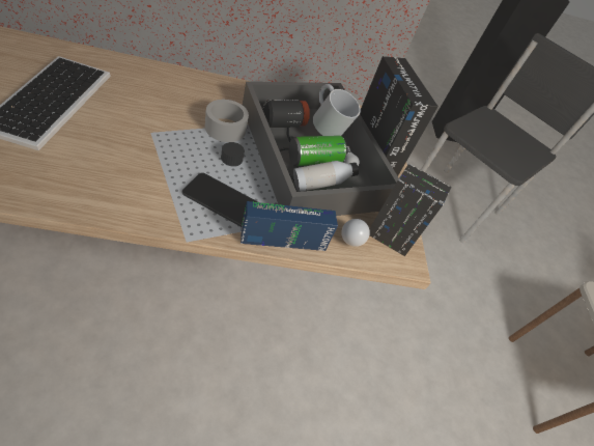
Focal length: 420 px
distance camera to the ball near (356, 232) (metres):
0.841
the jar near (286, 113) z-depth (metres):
1.020
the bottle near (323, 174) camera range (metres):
0.908
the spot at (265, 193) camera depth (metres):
0.920
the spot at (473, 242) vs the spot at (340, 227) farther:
spot at (473, 242)
